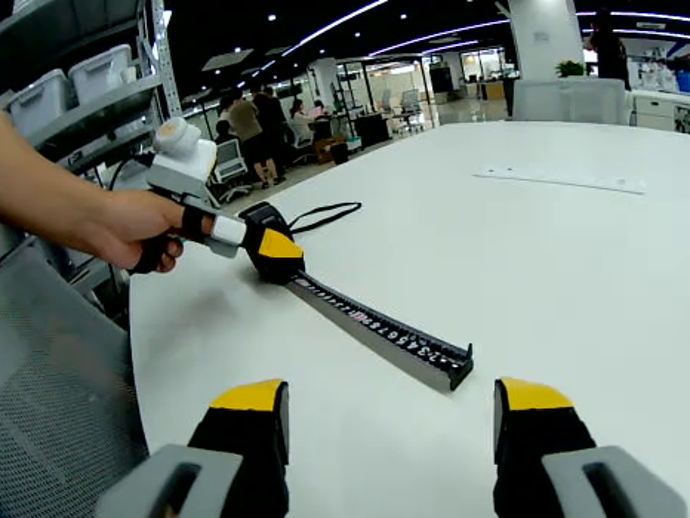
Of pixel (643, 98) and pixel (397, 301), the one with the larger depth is pixel (643, 98).
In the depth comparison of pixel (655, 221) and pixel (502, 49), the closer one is pixel (655, 221).
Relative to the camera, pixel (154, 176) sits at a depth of 10.4 inches.
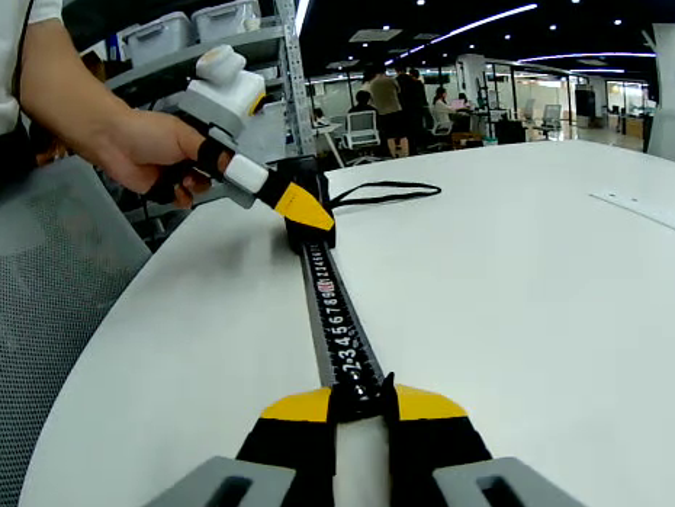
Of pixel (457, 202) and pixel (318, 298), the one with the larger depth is pixel (457, 202).
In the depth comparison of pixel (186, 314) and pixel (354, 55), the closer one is pixel (186, 314).
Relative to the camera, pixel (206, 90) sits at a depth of 9.0 inches.
